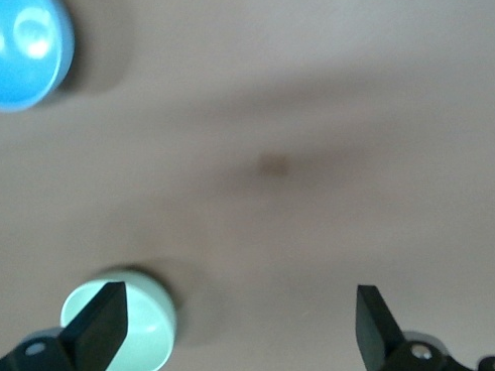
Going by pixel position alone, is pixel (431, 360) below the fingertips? yes
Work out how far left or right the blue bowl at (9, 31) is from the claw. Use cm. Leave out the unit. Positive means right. -25.0
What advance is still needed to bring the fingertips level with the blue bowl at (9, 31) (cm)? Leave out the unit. 24.7
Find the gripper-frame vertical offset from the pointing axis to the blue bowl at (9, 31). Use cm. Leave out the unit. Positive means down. -15.2
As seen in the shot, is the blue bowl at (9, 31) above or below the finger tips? above
